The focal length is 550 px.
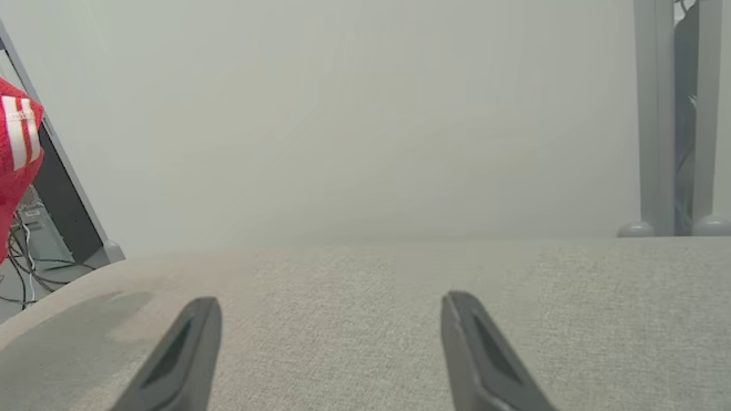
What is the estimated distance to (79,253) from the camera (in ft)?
4.83

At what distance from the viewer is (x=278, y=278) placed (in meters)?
0.45

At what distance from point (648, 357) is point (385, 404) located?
12.3 centimetres

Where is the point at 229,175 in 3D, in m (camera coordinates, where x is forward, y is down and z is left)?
(0.833, -0.045, 0.211)

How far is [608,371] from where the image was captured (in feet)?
0.81

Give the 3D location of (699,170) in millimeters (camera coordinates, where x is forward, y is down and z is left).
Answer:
(593, -35, -344)

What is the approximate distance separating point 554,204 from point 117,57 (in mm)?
647

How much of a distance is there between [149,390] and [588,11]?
0.60 metres

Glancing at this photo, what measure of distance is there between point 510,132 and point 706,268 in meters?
0.35

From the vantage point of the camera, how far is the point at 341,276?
1.394ft

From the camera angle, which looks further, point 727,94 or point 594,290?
point 727,94

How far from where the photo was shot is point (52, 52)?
854 millimetres

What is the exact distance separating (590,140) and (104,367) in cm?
53.0

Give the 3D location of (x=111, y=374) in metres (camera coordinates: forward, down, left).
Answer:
(0.358, 0.118, 0.178)

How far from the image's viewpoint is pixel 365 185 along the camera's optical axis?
2.456 feet

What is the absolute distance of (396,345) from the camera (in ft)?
1.00

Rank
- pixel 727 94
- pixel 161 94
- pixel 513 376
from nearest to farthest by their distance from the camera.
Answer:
pixel 513 376 → pixel 727 94 → pixel 161 94

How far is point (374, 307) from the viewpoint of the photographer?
360 mm

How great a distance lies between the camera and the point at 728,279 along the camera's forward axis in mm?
304

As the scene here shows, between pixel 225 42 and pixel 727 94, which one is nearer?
pixel 727 94

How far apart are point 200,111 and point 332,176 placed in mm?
222

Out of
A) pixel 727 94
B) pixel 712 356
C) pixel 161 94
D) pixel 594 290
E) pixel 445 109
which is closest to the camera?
pixel 712 356

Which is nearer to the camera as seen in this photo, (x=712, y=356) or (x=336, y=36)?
(x=712, y=356)
